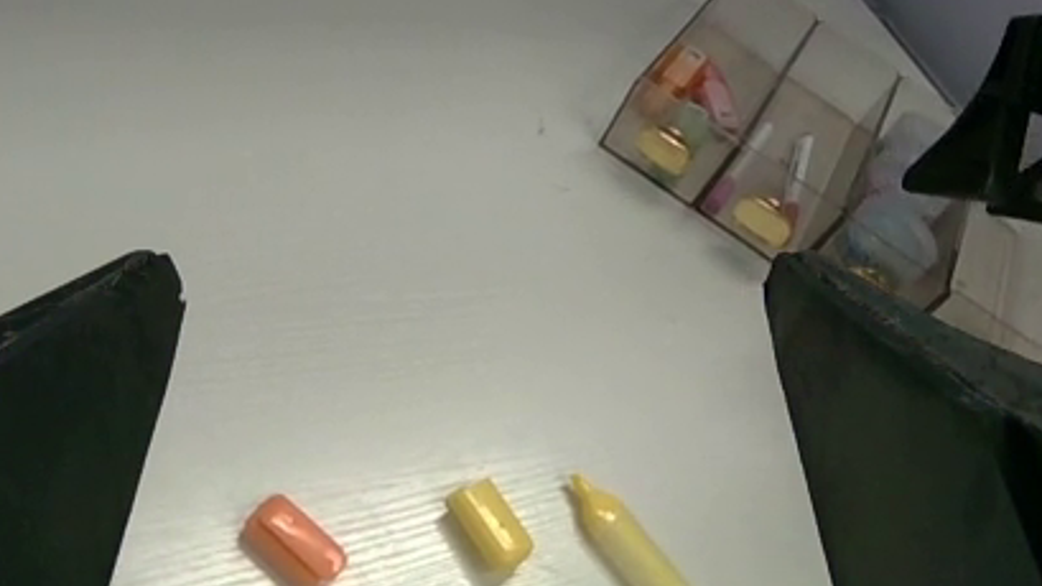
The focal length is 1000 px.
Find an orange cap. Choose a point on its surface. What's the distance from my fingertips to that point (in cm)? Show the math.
Where the fingertips would meet: pixel (470, 270), depth ≈ 14.9 cm
Orange cap: pixel (294, 543), depth ≈ 41.1 cm
Forward = object depth − fingertip depth = 41.1 − 14.9 = 26.2 cm
Right of the fingertips ≈ -8.3 cm
Down from the fingertips ≈ 14.2 cm
Distance = √(forward² + right² + down²) = √(26.2² + (-8.3)² + 14.2²) = 30.9 cm
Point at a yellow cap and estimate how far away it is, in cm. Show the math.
Position in the image: (490, 526)
Edges: (462, 485), (515, 569)
Size in pixels = √((515 − 462)² + (569 − 485)²) = 99 px
Actual size ≈ 4.3 cm
Depth = focal length × actual size / size in pixels = 1000 × 4.3 / 99 = 43.4 cm
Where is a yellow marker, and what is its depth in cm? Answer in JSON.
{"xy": [643, 569], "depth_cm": 46.9}
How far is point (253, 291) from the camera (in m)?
0.503
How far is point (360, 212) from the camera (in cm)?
56.4
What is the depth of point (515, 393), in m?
0.521
